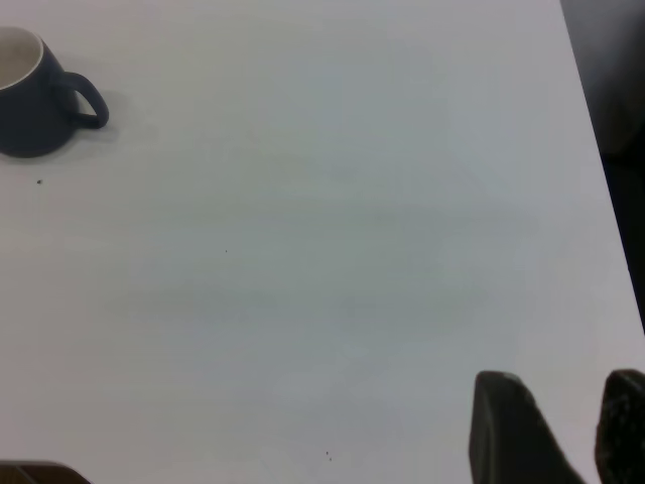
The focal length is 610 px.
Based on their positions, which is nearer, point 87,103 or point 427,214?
point 427,214

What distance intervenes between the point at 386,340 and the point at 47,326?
0.273m

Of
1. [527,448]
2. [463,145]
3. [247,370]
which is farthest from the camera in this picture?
[463,145]

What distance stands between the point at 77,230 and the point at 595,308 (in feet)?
1.462

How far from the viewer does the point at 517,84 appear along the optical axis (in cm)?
63.0

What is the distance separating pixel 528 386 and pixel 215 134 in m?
0.360

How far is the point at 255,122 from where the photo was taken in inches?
23.70

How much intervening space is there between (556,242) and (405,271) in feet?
0.451

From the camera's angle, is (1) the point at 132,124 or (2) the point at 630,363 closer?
(2) the point at 630,363

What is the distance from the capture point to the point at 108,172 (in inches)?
22.46

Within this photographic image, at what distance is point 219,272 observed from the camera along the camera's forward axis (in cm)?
52.2

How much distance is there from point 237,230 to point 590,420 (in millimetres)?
322

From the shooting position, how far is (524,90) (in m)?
0.626

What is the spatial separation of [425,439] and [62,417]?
271 millimetres

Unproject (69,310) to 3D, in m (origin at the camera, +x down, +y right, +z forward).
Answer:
(0.051, -0.202, 0.505)

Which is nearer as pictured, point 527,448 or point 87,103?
point 527,448

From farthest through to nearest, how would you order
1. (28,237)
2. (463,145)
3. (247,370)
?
(463,145) > (28,237) > (247,370)

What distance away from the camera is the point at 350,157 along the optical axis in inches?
22.96

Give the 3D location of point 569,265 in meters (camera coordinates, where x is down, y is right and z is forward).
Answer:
(0.016, 0.217, 0.530)

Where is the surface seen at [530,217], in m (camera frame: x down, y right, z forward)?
(-0.027, 0.192, 0.553)

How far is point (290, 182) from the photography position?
0.569 m

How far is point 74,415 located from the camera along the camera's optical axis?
0.463m

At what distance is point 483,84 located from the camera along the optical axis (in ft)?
2.068
